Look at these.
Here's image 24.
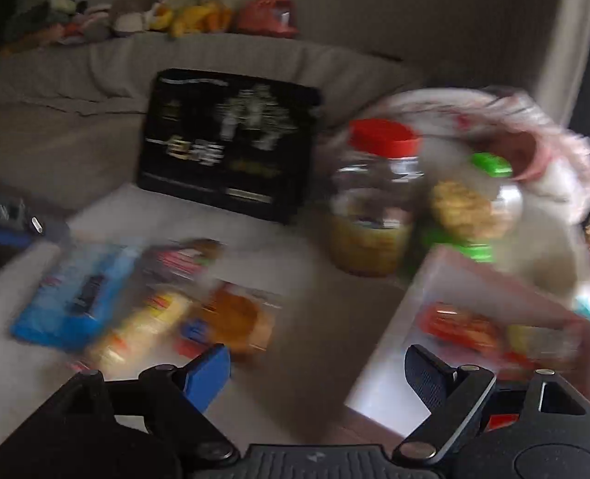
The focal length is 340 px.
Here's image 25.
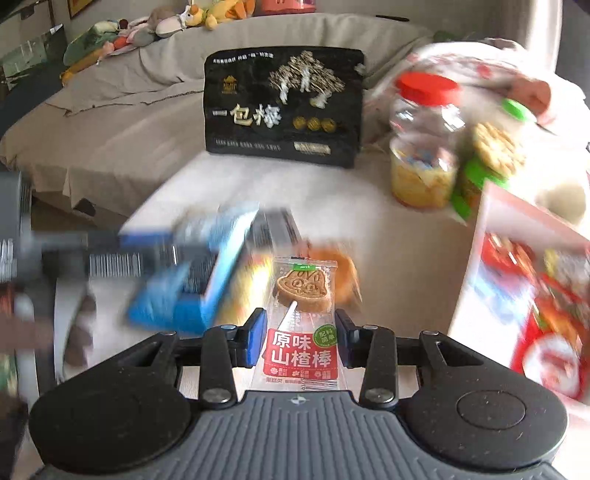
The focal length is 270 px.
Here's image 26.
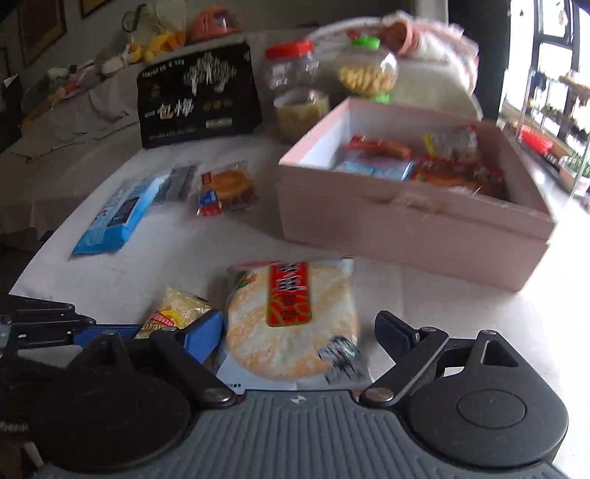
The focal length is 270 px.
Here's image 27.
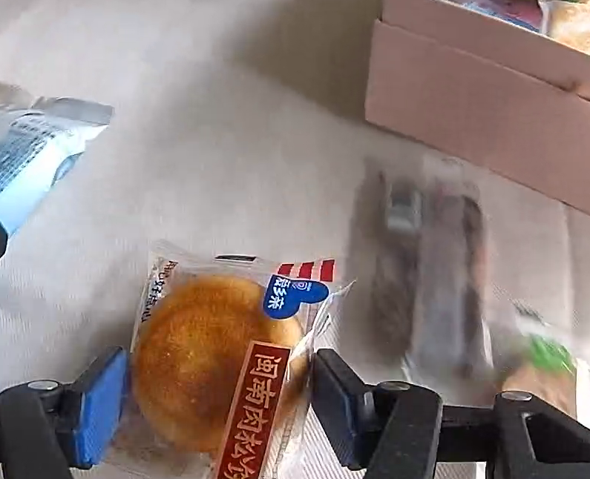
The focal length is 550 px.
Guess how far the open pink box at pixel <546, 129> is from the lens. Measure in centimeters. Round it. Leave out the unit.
20
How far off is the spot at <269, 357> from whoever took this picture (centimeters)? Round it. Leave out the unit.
12
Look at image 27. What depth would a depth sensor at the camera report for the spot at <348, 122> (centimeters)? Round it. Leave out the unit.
25
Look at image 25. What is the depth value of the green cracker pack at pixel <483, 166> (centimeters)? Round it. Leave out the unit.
24
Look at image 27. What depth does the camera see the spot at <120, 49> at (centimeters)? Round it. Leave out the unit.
28
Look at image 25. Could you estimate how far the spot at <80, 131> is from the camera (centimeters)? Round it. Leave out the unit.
91
